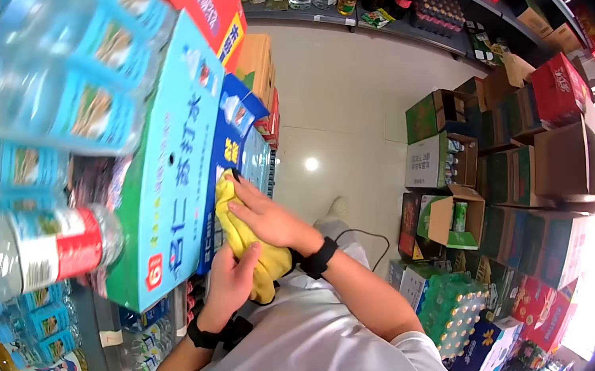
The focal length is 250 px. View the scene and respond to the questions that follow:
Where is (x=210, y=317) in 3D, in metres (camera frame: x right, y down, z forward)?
(-0.116, 0.190, 0.295)

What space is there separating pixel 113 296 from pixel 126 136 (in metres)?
0.18

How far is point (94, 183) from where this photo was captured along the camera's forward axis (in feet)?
0.64

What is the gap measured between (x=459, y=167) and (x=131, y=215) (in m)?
1.38

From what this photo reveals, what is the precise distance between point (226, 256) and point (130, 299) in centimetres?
15.9

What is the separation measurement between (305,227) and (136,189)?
0.842 ft

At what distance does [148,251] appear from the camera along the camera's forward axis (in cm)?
21.4

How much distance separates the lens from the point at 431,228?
2.904ft

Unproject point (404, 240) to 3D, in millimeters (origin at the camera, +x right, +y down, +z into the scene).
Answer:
(634, 317, 1315)

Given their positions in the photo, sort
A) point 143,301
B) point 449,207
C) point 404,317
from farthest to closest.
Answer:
point 449,207
point 404,317
point 143,301

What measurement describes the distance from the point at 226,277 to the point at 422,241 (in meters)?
1.19

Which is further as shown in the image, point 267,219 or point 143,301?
point 267,219

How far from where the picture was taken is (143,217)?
201mm

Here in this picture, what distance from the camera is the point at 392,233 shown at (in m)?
1.43

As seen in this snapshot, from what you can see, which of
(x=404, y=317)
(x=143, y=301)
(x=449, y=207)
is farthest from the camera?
(x=449, y=207)

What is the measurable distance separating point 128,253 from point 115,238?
0.02 m

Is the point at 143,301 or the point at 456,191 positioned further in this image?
the point at 456,191

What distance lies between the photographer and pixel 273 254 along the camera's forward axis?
0.36 metres

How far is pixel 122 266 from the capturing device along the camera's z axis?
0.20m

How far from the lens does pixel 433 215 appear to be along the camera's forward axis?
882mm

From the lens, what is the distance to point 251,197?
39.4 cm

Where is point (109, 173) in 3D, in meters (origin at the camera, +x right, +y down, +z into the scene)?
(-0.191, -0.013, 0.196)

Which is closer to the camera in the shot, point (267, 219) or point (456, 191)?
point (267, 219)
